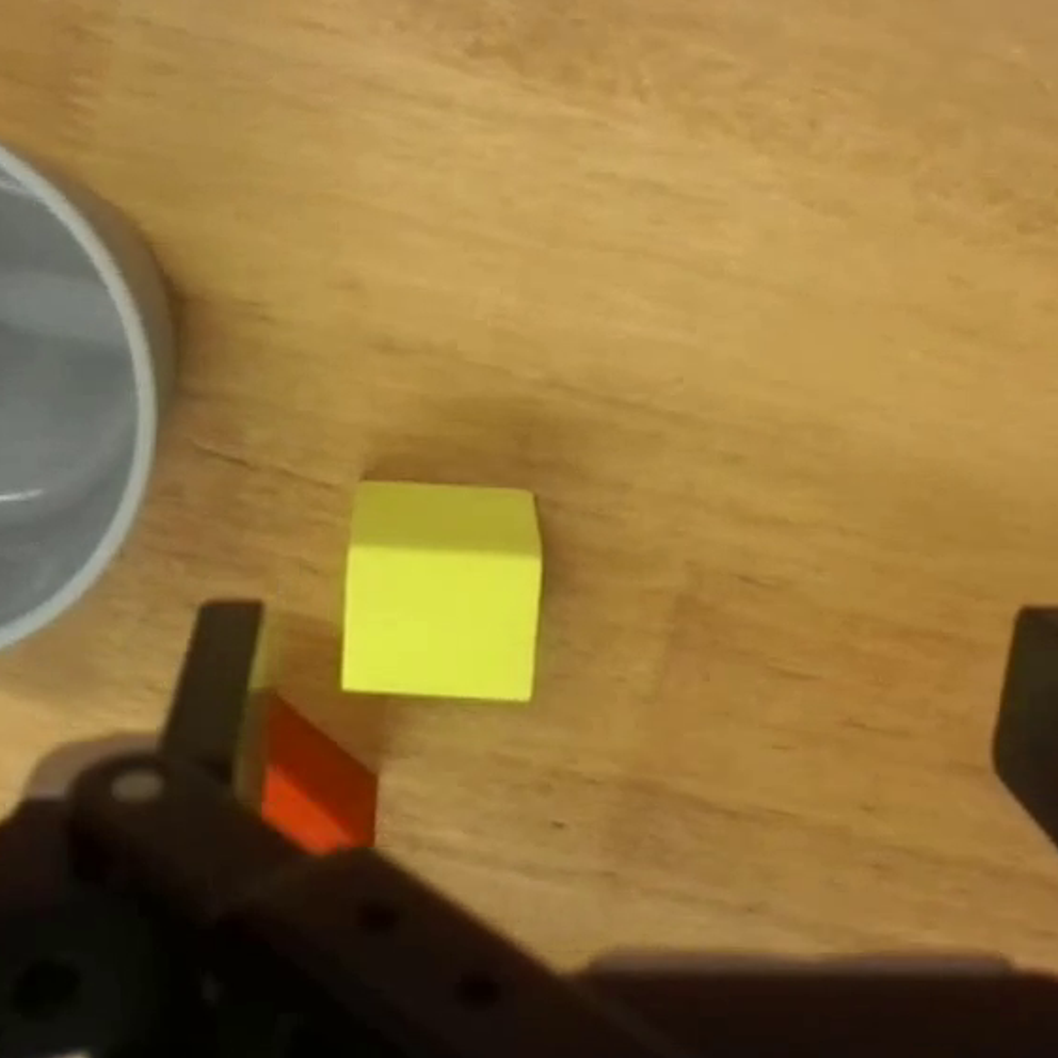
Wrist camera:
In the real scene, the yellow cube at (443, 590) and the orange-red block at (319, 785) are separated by 4.8cm, point to point.
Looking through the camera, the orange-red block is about 25.8cm away.
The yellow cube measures 3.5cm across.
